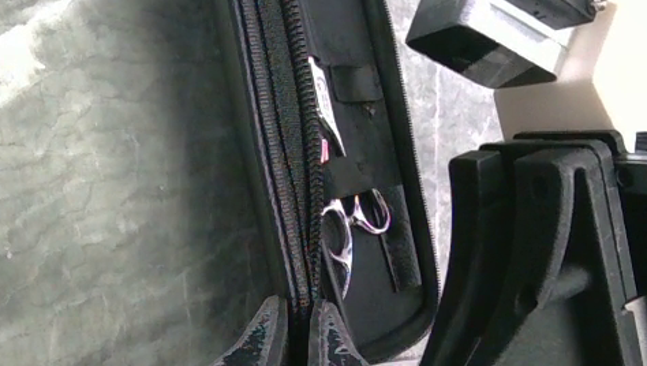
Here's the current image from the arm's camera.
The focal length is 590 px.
[INFO] farther object (the surface at [504, 305] | the surface at [423, 139]): The surface at [423, 139]
[INFO] deeper of the surface at [152, 291] and the surface at [229, 201]: The surface at [229, 201]
[INFO] the surface at [433, 279] depth (from camera): 12.3 in
[INFO] the surface at [89, 59] distance from viewpoint: 7.8 in
[INFO] measured depth of the surface at [279, 18]: 9.5 in
